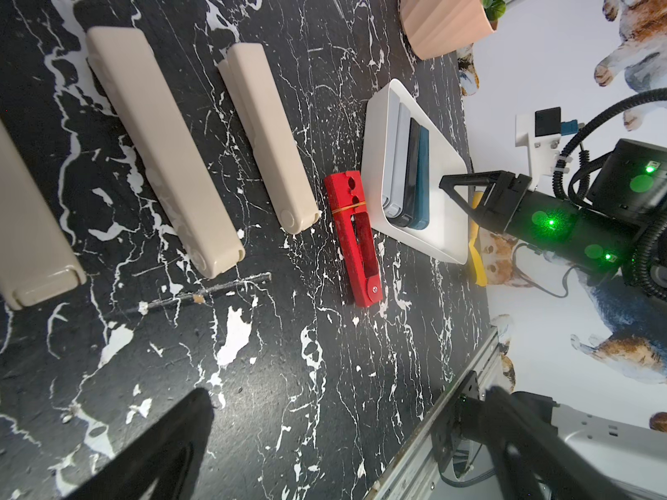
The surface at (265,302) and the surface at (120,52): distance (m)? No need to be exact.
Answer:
0.18 m
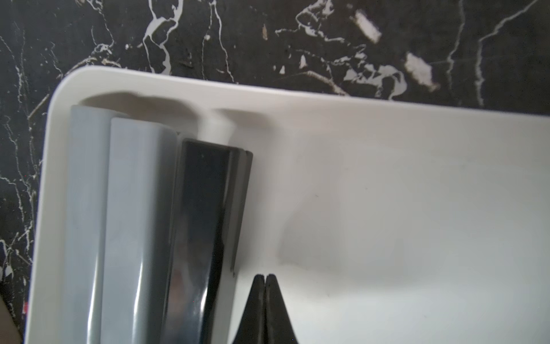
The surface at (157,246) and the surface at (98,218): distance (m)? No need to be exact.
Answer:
0.03 m
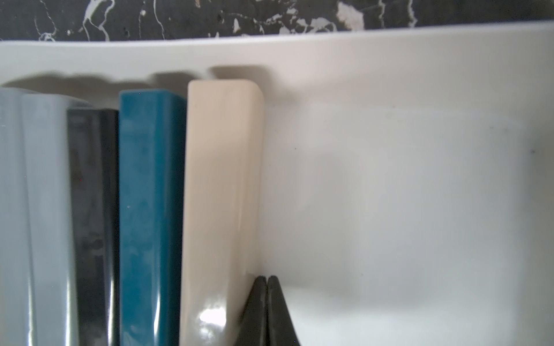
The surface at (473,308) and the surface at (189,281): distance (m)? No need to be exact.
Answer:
0.12 m
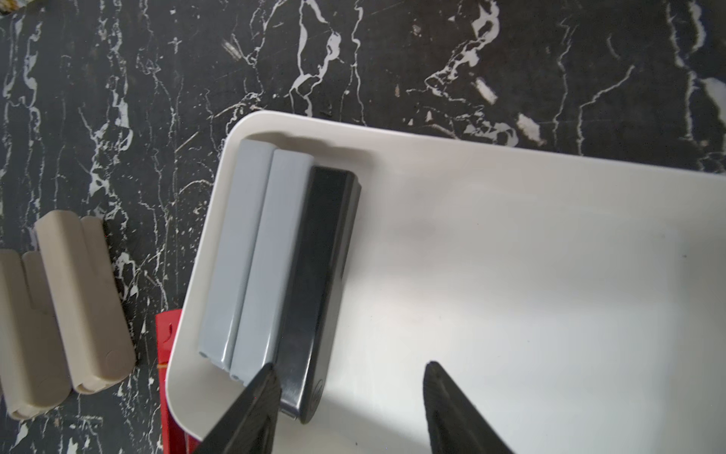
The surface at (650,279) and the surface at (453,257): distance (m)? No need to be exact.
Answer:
0.09 m
